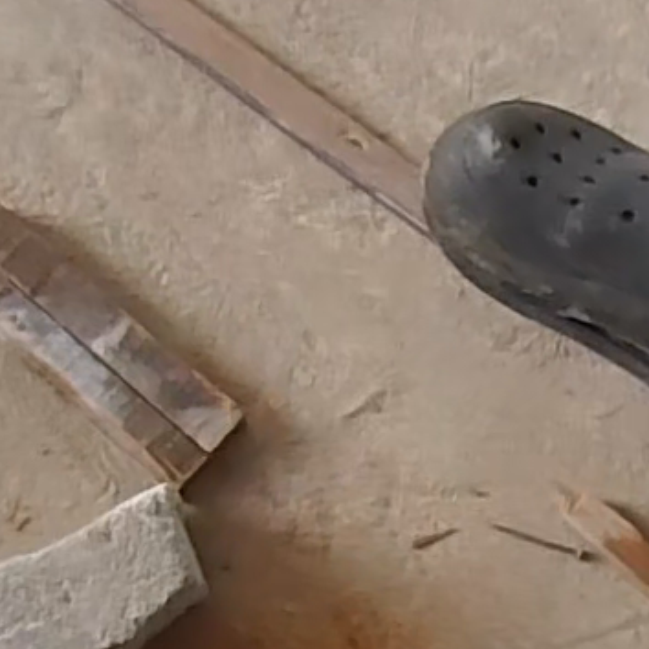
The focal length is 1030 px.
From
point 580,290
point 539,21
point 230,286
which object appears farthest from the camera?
point 539,21

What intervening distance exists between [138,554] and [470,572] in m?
0.193

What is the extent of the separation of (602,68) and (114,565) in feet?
1.426

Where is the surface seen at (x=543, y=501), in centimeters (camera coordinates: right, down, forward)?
(12.7, 10.3, 59.9)

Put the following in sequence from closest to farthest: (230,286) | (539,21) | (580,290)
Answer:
(580,290), (230,286), (539,21)

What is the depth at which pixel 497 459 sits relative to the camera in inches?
23.80

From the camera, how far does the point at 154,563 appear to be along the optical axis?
1.680 feet

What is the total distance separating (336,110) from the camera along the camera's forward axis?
655mm

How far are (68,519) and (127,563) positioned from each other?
8.6cm

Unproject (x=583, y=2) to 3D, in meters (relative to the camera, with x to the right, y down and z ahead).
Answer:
(0.167, -0.207, 0.696)

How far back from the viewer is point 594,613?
0.577m

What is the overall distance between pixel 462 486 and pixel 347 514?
0.069 meters

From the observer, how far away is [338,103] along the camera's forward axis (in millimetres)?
660

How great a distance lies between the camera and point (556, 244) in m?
0.556

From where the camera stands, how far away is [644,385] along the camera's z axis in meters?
0.611

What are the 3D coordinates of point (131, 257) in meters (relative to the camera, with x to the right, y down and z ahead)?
(-0.118, -0.041, 0.630)

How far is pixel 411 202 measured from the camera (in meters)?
0.641

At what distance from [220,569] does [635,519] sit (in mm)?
239

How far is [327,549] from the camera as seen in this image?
0.584m

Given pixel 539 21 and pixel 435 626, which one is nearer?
pixel 435 626

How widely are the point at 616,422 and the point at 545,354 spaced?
0.187ft

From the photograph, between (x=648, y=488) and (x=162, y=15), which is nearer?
(x=648, y=488)

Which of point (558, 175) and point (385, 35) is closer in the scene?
point (558, 175)
